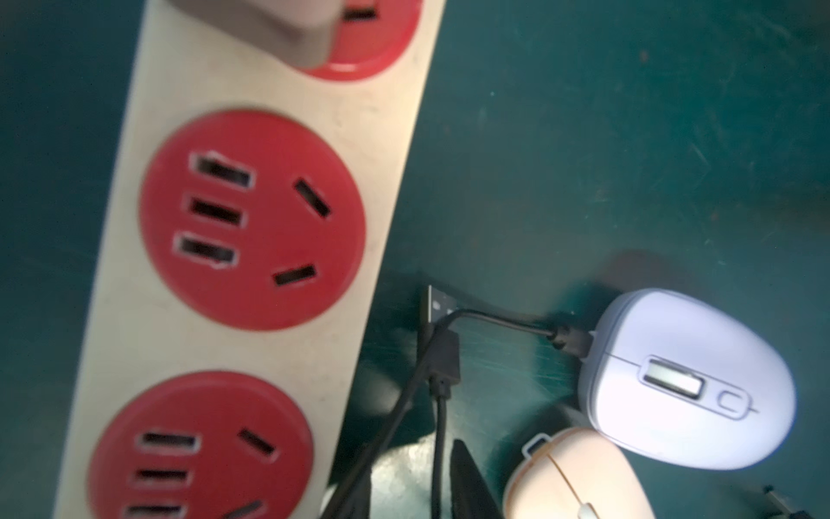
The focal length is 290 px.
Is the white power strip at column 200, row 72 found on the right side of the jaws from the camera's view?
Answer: No.
